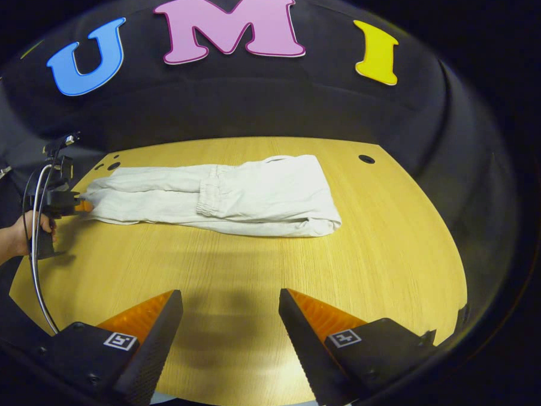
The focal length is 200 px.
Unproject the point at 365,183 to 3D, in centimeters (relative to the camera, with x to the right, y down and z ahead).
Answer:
(25.4, -6.0, 46.1)

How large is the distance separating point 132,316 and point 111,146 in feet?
2.47

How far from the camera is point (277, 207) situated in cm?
34.5

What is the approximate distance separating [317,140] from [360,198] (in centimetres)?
31.5

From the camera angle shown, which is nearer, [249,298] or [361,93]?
[249,298]

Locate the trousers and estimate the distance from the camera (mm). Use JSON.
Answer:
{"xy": [215, 195], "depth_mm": 367}

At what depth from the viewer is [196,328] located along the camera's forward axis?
0.20 metres

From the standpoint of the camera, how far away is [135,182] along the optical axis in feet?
1.31

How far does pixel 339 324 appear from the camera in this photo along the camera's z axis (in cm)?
8.7

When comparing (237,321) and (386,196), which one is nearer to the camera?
(237,321)

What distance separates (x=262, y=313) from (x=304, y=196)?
0.803ft

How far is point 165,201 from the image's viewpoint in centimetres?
37.5

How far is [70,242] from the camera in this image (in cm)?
26.0

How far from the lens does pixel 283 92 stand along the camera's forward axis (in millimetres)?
466

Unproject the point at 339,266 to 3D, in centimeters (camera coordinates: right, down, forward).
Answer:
(11.9, 11.4, 28.8)

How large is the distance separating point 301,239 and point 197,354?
26.6cm

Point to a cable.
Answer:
(34,266)

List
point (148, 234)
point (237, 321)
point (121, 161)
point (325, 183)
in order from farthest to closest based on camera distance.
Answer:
point (121, 161) > point (325, 183) > point (148, 234) > point (237, 321)

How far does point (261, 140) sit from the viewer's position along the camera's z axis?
2.012ft
